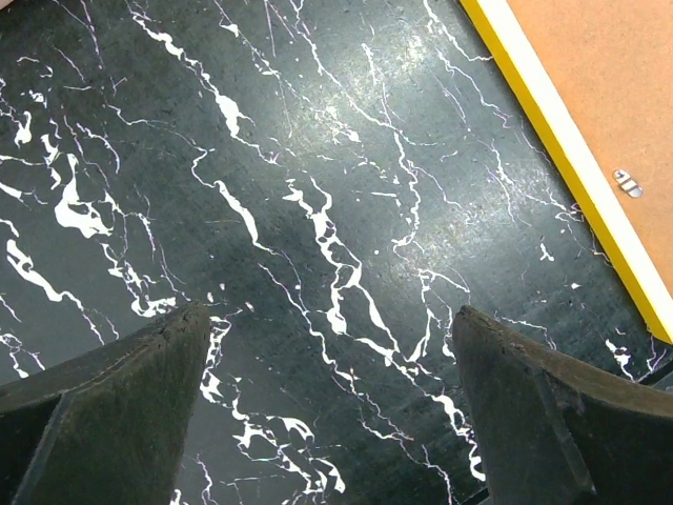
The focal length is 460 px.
Q: Which is at a greater distance from the camera, the spot at pixel [567, 411] or the spot at pixel [337, 256]? Answer in a sentence.
A: Of the pair the spot at pixel [567, 411] and the spot at pixel [337, 256], the one farther out is the spot at pixel [337, 256].
Q: Roughly how far is the spot at pixel [567, 411] from the spot at pixel [58, 230] in the actual scene? Answer in a sentence.
A: The 3D distance between the spot at pixel [567, 411] and the spot at pixel [58, 230] comes to 33.0 cm.
Q: What depth would a depth sensor at the camera report for the spot at pixel [459, 150]? Answer in a sentence.
A: The camera is separated from the spot at pixel [459, 150] by 31.6 cm.
Q: How far does the spot at pixel [277, 485] lie from the point of view of this shot? Answer in a sentence.
A: The spot at pixel [277, 485] is at a depth of 35.0 cm.
Q: Has the spot at pixel [58, 230] got more than 51 cm of space between it and the camera?
A: no
Q: From the camera, how far is the spot at pixel [448, 43]? Answer in a sentence.
A: The spot at pixel [448, 43] has a depth from the camera of 30.4 cm.
